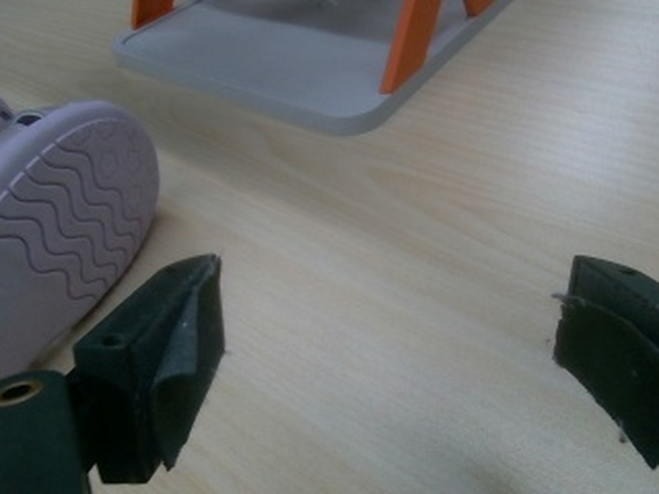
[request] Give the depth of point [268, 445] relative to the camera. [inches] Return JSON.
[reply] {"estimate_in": 5.5}
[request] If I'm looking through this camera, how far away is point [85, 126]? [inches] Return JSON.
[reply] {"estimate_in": 6.2}
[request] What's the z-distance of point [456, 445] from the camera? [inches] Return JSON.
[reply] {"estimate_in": 5.1}
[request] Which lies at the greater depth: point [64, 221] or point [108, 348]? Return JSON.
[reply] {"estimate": "point [64, 221]"}
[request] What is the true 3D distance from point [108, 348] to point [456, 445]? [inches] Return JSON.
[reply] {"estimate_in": 4.1}
